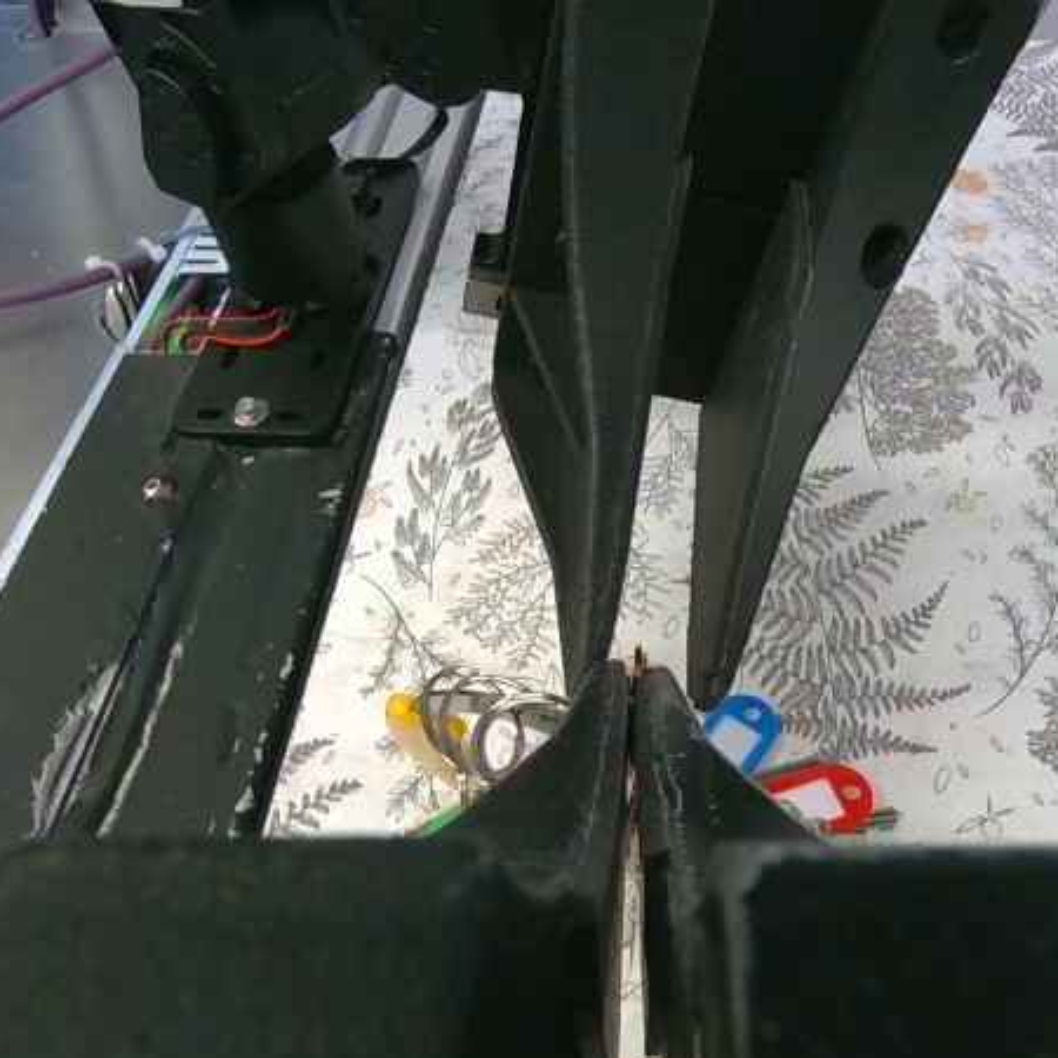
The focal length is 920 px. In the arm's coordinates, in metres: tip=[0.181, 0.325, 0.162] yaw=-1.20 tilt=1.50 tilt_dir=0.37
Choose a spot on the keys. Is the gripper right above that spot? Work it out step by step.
Keys: pixel (741, 725)
Where the gripper would land: (650, 936)
Gap right in the image ≈ 0.031 m
Gap up in the image ≈ 0.067 m
Image right, in the arm's axes = (cos(yaw), sin(yaw)) = (cos(-1.20), sin(-1.20)) = (0.362, -0.932)
Image up, in the arm's axes = (-sin(yaw), cos(yaw)) = (0.932, 0.362)
Move = gap right × image right + gap up × image up = 0.031 × (0.362, -0.932) + 0.067 × (0.932, 0.362) = (0.074, -0.005) m
Target = tip + move = (0.181, 0.325) + (0.074, -0.005) = (0.255, 0.320) m
Distance to move = √(0.074² + (-0.005)²) = 0.074 m
Lined up (within 0.02 m)? 0.074 ≥ 0.02, so no
